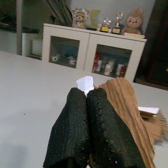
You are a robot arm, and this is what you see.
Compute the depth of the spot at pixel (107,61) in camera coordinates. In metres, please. The depth is 1.03m.
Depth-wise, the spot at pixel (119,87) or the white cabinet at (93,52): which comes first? The spot at pixel (119,87), I think.
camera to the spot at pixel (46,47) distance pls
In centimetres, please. I'd say 104cm.
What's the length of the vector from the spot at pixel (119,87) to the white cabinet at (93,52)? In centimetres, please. I'd say 86cm.
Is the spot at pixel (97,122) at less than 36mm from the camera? no
